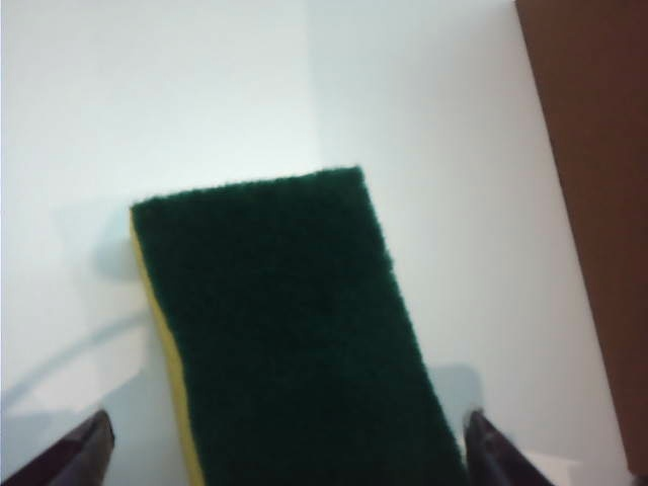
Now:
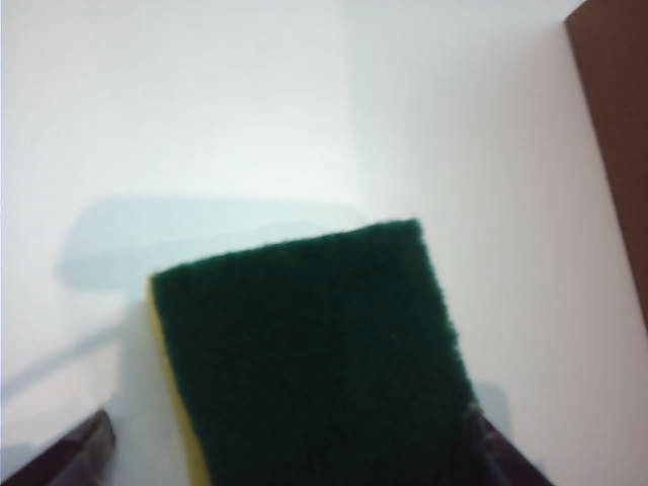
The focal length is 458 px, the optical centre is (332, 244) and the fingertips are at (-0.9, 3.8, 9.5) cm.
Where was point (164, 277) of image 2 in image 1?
[142, 208]
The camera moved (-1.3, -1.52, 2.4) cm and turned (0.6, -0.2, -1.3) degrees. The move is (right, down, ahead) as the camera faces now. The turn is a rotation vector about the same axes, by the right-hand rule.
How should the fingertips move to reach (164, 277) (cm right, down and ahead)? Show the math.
Same point in image 1: (142, 208)
Lens distortion: small
Corrected for the turn = (142, 208) rotated by (-0.6, 0.2, 1.3) degrees = (145, 209)
Disparity in y = 209 - 277 = -68 px
Pixels from centre = 209 - 244 = -35 px
Depth = (focal length * move down - pixels from centre * move ahead) / disparity = (458 * (-1.52) - (-35) * 2.4) / (-68) = (-696.16 - (-84)) / (-68) = -612.16 / (-68) = 9.0 cm
Right of the camera = (x - centre x) * depth / focal length = (164 - 332) * 9.0 / 458 = -3.3 cm
Down from the camera = (y - centre y) * depth / focal length = (277 - 244) * 9.0 / 458 = 0.6 cm
Offset = (right, down, depth) - fingertips = (-3.3, 0.6, 9.0) - (-0.9, 3.8, 9.5) = (-2.4, -3.2, -0.5) cm
Between the fingers? no
